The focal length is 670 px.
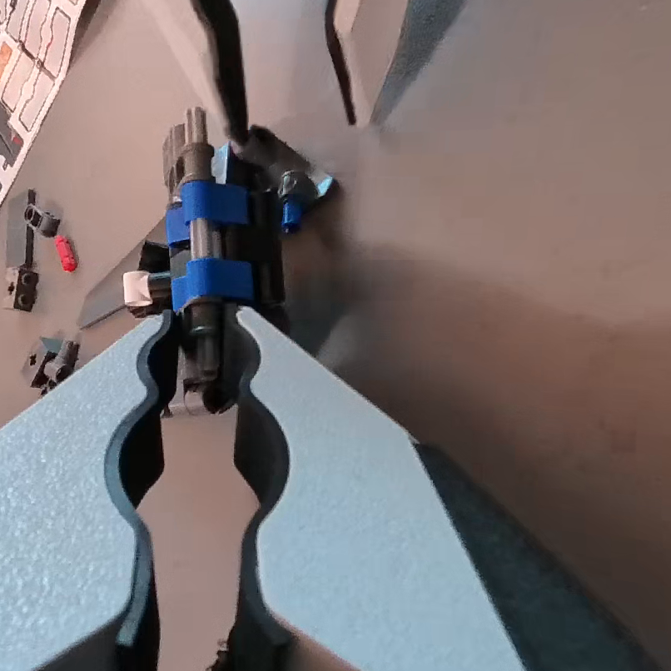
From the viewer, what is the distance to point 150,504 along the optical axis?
0.190m

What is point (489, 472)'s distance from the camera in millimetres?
139

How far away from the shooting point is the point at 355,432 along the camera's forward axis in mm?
99

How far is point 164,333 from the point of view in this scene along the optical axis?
4.64 inches

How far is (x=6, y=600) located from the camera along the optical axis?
0.064 metres

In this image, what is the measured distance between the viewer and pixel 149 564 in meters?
0.072

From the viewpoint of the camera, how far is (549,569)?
3.19 inches

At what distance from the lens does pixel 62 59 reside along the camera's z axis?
0.850ft
